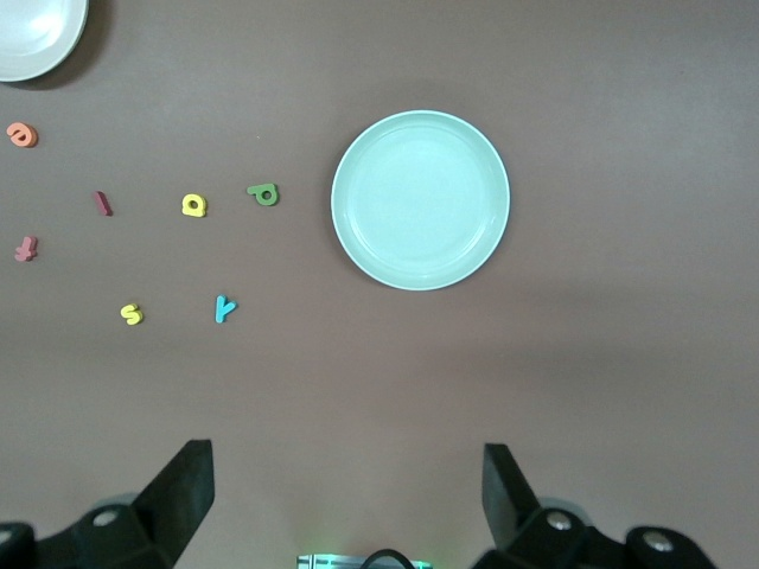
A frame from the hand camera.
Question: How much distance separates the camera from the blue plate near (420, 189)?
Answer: roughly 0.528 meters

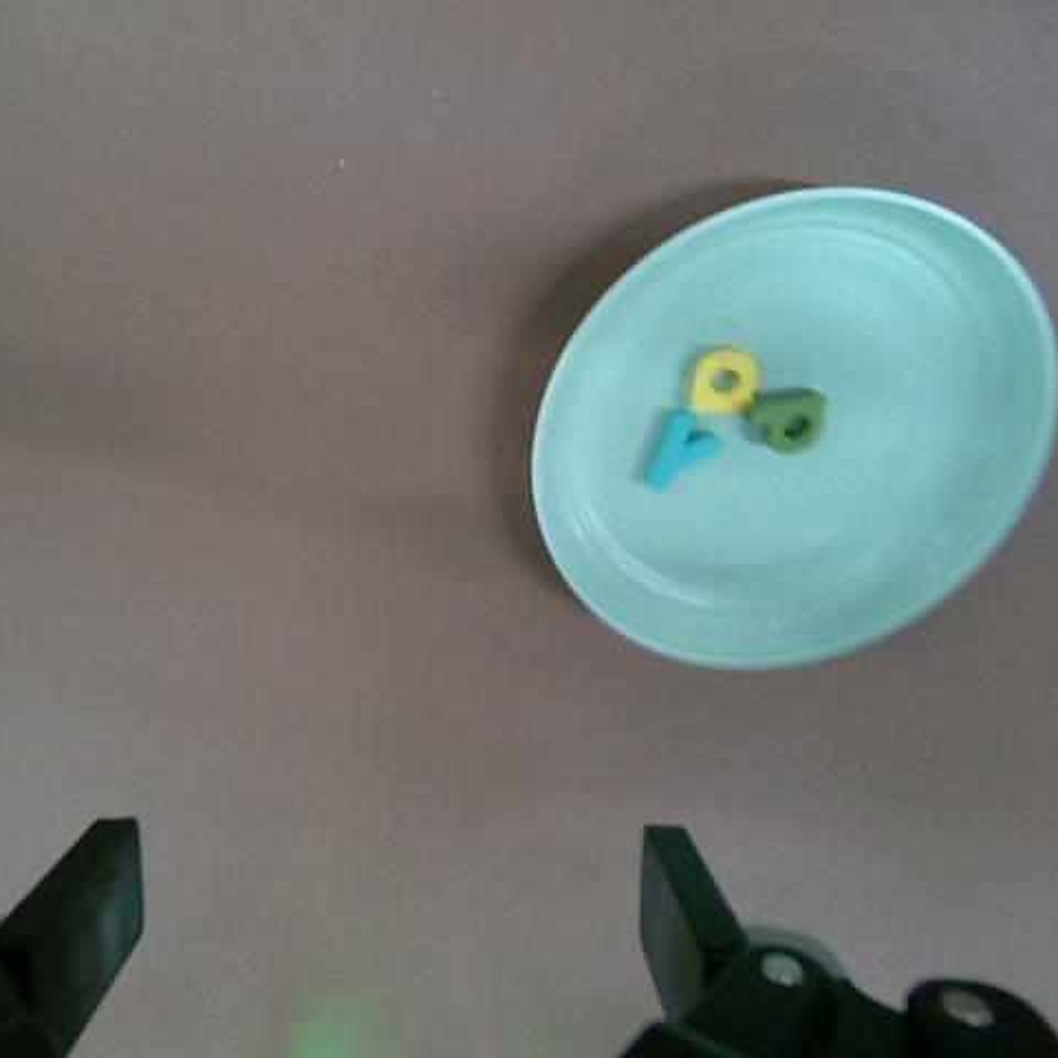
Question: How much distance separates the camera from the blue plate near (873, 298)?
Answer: roughly 0.318 meters

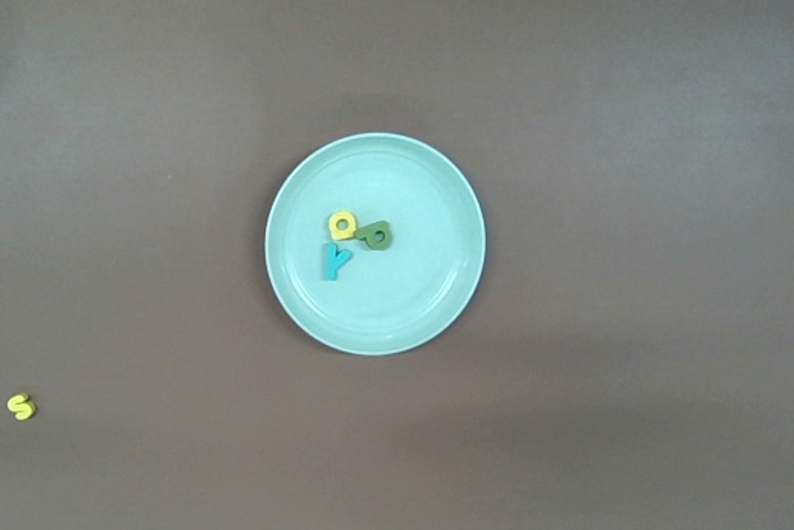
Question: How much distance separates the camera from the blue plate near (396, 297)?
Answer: roughly 0.565 meters

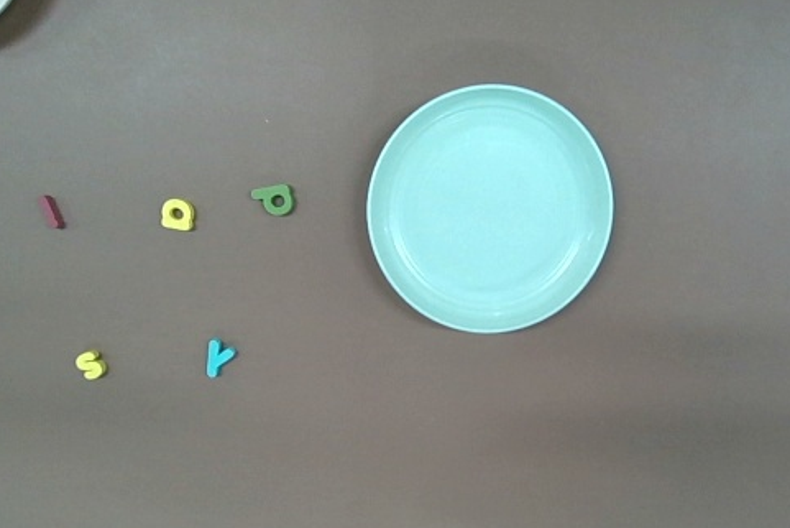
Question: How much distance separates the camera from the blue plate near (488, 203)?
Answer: roughly 0.533 meters

